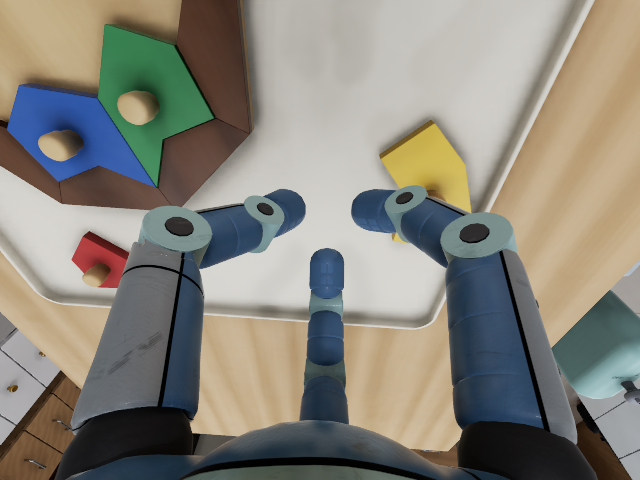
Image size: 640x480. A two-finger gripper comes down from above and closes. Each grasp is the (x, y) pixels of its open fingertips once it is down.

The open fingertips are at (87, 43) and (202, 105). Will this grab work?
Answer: No

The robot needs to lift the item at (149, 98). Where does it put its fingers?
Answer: [[117, 65], [169, 136]]

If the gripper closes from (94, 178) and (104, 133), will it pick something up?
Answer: No

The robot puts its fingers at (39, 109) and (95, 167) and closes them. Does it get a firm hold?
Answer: Yes

